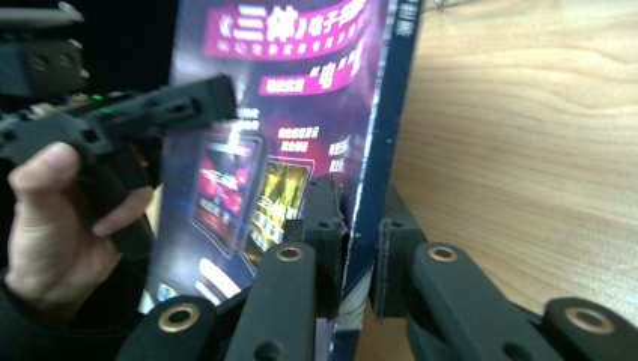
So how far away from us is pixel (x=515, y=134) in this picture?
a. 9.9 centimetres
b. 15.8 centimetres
b
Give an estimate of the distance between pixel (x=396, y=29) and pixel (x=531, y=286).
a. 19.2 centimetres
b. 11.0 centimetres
b
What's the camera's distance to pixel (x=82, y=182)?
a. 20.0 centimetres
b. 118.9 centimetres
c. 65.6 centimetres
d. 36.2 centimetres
a
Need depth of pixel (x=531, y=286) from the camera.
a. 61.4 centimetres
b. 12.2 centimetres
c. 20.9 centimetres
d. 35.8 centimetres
b
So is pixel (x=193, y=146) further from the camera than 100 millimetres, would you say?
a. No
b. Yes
b
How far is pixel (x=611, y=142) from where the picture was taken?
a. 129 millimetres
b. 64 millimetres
a
